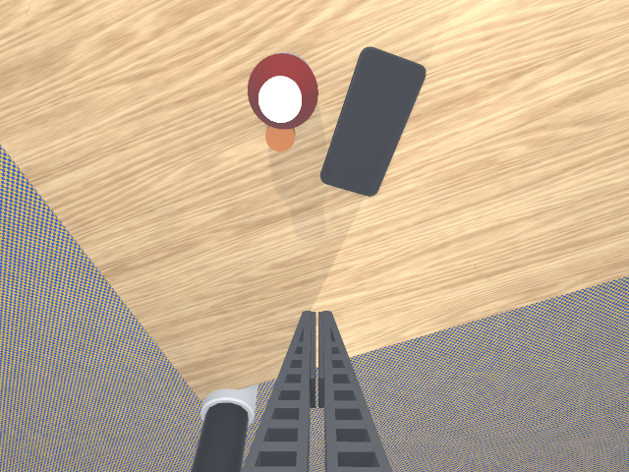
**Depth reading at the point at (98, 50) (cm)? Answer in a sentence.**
The point at (98, 50) has a depth from the camera of 36.6 cm.

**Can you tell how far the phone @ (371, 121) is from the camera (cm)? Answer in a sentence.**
From the lens, the phone @ (371, 121) is about 40.0 cm away.

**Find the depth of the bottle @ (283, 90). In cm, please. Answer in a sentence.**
Judging by eye, the bottle @ (283, 90) is 24.6 cm from the camera.

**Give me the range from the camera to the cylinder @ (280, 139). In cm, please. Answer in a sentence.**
The cylinder @ (280, 139) sits 38.9 cm from the camera.

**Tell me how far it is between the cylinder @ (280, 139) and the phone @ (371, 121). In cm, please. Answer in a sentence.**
A string stretched from the cylinder @ (280, 139) to the phone @ (371, 121) would measure 10.4 cm.

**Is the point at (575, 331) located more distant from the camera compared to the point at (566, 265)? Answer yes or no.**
yes

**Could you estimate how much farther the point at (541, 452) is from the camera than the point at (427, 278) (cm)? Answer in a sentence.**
In this image, the point at (541, 452) is behind the point at (427, 278) by roughly 127.4 cm.

